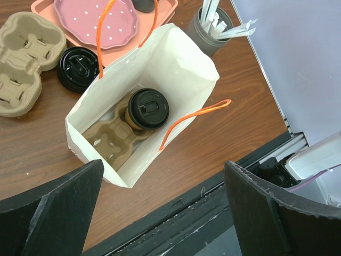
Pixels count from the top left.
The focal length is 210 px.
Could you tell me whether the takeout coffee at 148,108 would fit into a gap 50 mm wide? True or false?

false

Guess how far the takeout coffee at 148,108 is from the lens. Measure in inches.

Around 16.6 in.

